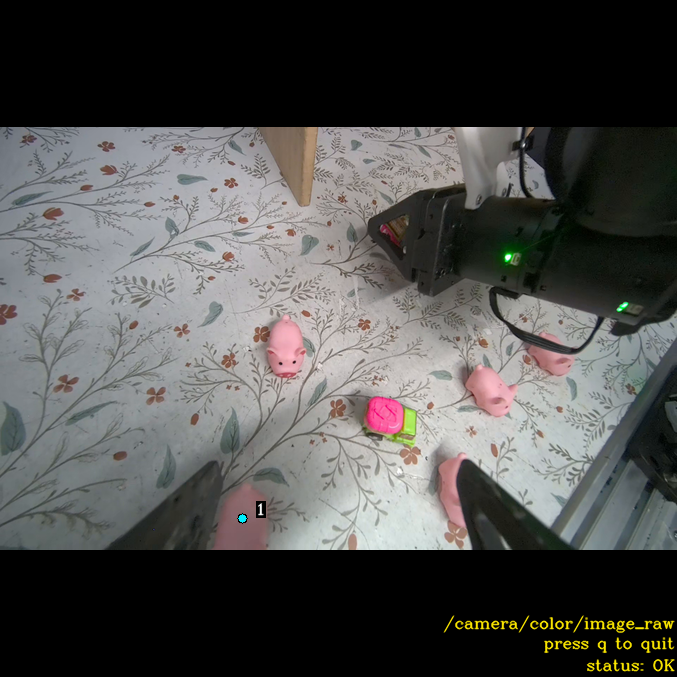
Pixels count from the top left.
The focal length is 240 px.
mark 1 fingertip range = 0.099m
